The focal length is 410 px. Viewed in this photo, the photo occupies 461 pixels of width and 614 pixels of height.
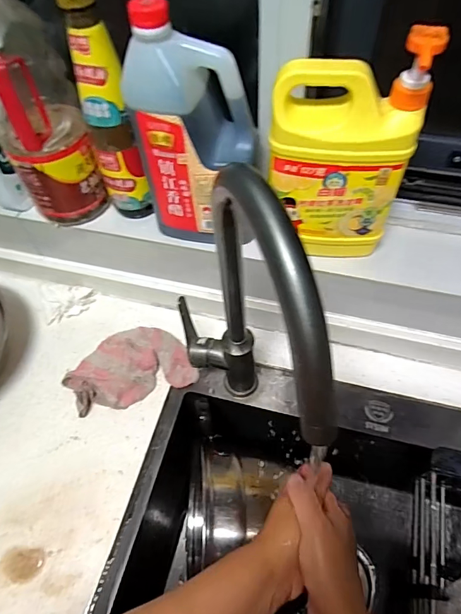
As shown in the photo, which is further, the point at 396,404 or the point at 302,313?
the point at 396,404

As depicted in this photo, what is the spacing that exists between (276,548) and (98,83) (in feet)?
1.605

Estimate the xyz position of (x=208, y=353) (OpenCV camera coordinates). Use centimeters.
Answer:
(-2.9, 6.1, 52.8)

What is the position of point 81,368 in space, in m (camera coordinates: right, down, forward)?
(-0.214, 0.090, 0.589)

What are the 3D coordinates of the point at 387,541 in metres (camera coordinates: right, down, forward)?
(0.253, 0.378, 0.653)

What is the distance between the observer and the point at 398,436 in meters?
0.543

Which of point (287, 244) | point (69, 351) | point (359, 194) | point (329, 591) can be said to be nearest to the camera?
point (287, 244)

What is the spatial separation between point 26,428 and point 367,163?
541mm

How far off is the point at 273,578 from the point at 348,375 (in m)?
0.328

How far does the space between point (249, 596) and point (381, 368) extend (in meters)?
0.377

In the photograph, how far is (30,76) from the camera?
17.95 inches

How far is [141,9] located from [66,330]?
443 millimetres

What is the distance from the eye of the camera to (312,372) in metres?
0.226

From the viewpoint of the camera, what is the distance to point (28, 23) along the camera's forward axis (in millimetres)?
427

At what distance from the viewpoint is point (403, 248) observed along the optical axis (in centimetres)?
54.6

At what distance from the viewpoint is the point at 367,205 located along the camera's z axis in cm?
46.5

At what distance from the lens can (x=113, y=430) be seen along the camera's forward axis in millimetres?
559

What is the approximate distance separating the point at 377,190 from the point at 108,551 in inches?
20.29

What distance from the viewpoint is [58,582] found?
1.514 ft

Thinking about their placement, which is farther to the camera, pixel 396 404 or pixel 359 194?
pixel 396 404

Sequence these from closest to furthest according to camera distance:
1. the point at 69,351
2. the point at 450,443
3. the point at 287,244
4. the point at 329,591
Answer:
the point at 287,244
the point at 329,591
the point at 450,443
the point at 69,351

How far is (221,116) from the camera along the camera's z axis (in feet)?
1.572

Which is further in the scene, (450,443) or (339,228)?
(450,443)
